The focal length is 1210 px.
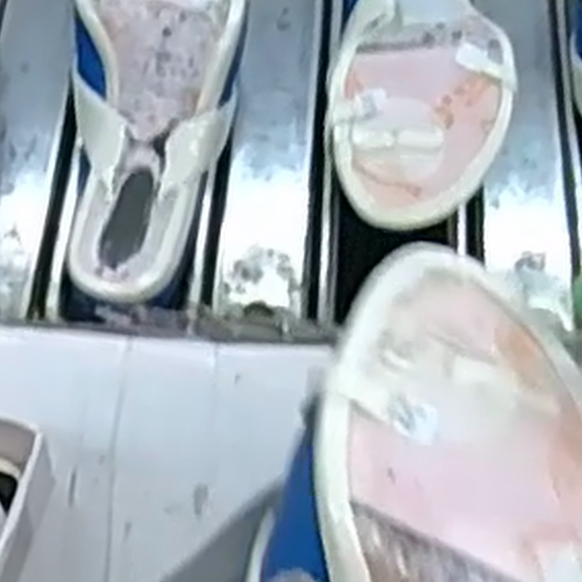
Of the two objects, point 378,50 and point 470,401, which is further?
point 378,50

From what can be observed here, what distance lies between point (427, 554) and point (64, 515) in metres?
0.243

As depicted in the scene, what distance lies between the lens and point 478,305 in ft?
1.133

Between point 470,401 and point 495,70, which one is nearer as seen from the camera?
point 470,401

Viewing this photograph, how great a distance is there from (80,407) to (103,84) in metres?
0.173

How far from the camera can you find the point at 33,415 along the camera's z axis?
0.520 meters

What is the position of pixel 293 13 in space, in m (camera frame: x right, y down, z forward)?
(0.001, -0.158, 0.682)

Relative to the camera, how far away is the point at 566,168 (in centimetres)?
64.1

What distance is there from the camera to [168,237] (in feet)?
1.922

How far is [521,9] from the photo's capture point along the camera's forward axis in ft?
2.277

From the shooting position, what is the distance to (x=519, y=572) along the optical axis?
304 mm

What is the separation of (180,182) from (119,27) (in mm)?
83

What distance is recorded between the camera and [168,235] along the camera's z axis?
58.6 centimetres

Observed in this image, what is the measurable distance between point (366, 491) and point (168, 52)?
1.130ft

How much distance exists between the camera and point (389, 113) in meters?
0.575

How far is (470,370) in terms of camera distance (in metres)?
0.331

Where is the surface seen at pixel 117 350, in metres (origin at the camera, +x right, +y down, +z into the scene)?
(-0.076, 0.026, 0.539)

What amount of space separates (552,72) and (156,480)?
0.328 metres

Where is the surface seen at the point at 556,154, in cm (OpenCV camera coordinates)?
(14.2, -7.3, 64.2)
